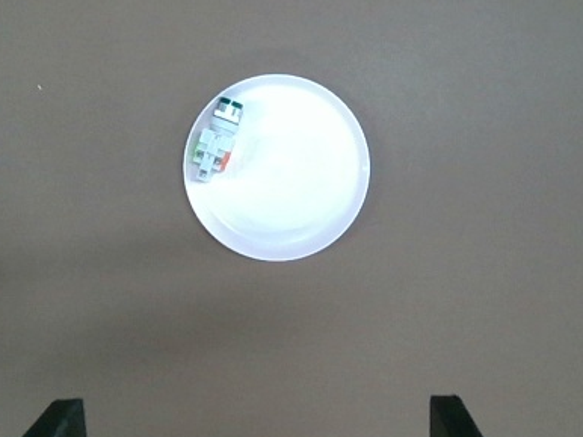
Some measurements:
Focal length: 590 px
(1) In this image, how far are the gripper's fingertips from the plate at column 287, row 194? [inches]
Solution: 17.2
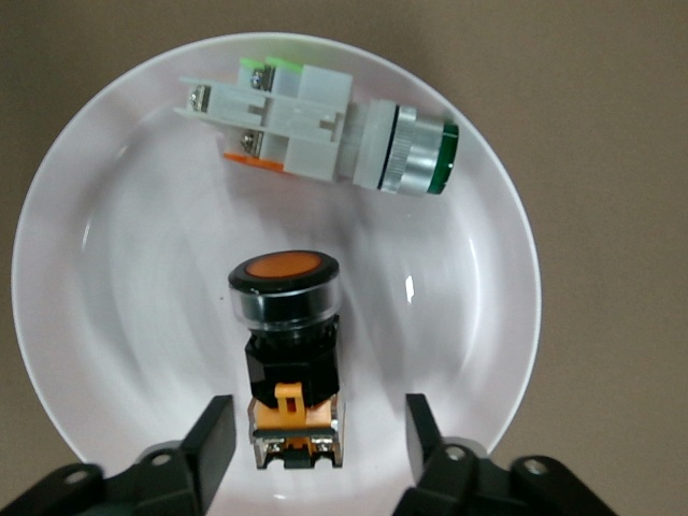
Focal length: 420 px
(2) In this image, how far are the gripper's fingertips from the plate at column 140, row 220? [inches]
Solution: 4.0
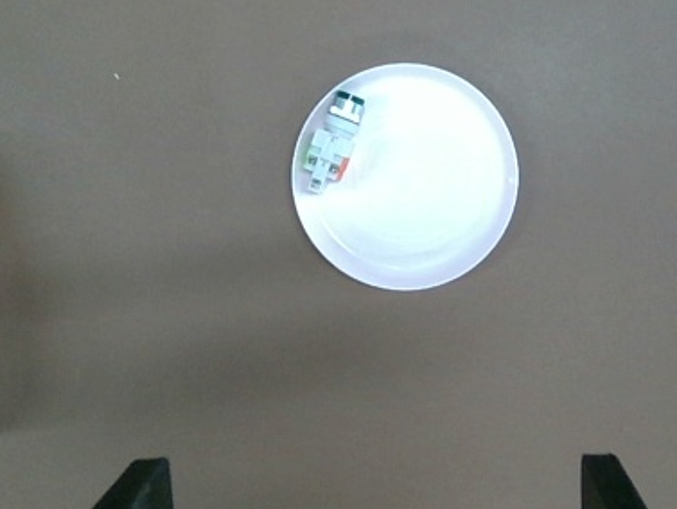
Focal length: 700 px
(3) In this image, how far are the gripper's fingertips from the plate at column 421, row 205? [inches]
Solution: 16.8
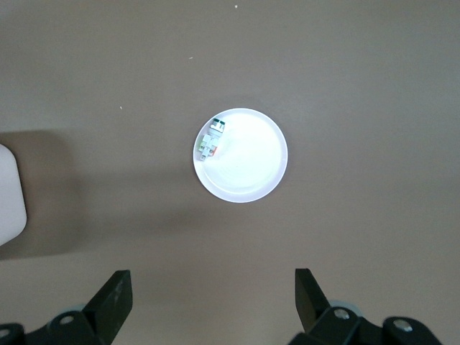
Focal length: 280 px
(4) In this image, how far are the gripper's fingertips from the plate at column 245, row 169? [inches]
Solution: 15.9
